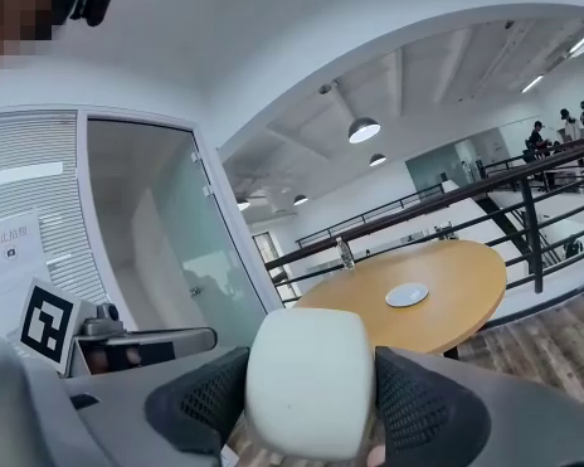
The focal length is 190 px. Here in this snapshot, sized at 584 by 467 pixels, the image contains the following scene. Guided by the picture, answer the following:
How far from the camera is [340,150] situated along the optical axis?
20.976ft

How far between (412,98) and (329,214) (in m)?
4.751

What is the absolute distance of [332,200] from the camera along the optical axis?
701.2 cm

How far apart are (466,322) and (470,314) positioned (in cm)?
3.7

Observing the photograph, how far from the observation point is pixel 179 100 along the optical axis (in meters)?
1.490

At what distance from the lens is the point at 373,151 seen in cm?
595.4

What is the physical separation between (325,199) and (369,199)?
64.60 inches

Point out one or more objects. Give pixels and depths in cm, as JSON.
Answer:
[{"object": "white rounded block", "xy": [306, 380], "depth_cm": 6.2}]

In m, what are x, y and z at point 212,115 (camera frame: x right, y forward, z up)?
(-0.816, 1.731, 1.194)

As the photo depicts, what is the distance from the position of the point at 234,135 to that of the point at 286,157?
4.172m

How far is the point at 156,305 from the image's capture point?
946mm

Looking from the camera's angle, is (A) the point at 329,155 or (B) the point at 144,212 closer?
(B) the point at 144,212

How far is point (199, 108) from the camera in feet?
5.537

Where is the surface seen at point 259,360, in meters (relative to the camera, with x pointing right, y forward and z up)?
(-0.016, 0.076, -0.058)

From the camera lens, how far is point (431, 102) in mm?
4620

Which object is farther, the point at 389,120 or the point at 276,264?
the point at 389,120

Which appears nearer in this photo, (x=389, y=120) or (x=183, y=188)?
(x=183, y=188)

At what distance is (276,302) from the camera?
61.79 inches
